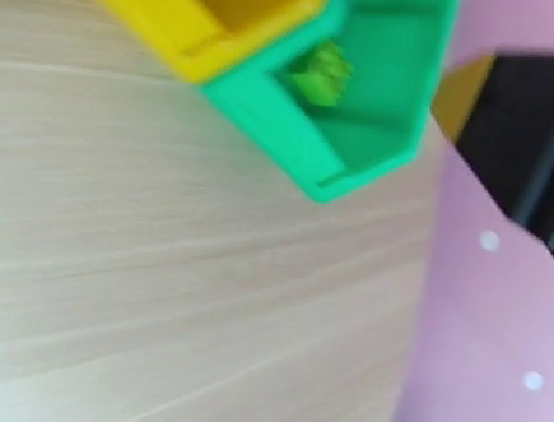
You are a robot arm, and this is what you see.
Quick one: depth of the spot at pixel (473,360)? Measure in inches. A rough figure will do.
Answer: about 24 inches
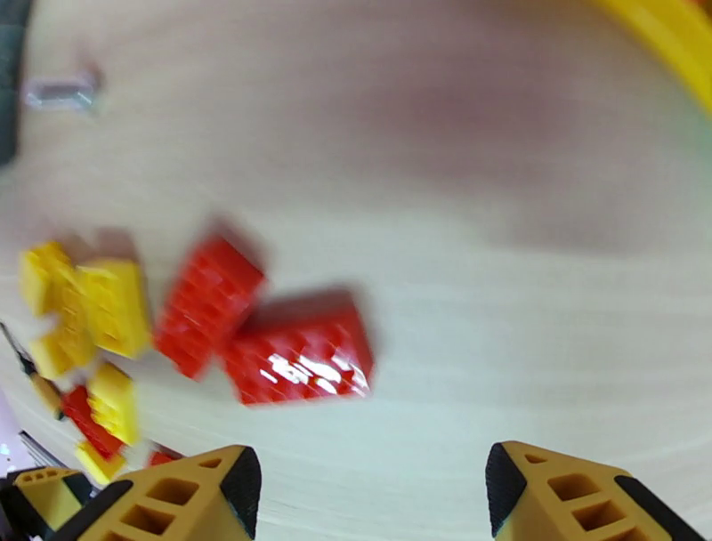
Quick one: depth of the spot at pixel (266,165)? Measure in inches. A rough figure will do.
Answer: about 6 inches
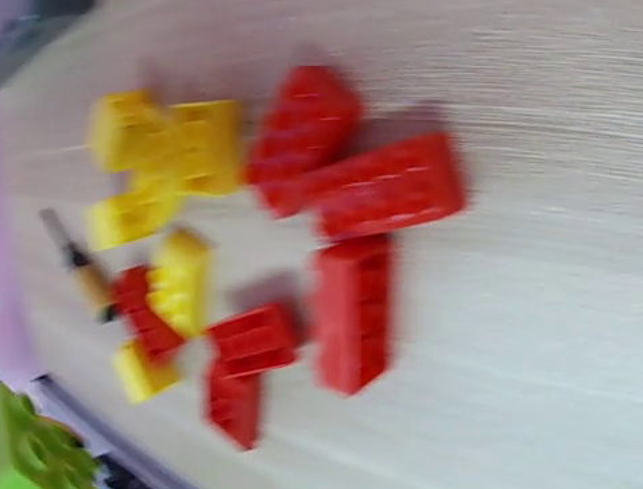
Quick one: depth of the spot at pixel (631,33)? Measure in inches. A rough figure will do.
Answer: about 6 inches
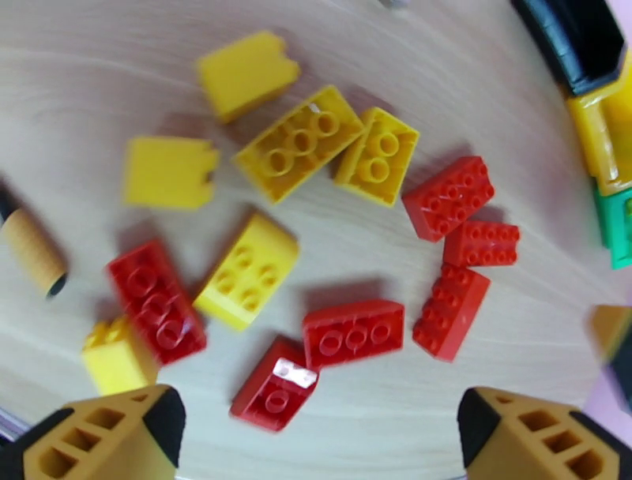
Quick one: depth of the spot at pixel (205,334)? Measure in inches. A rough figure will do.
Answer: about 7 inches
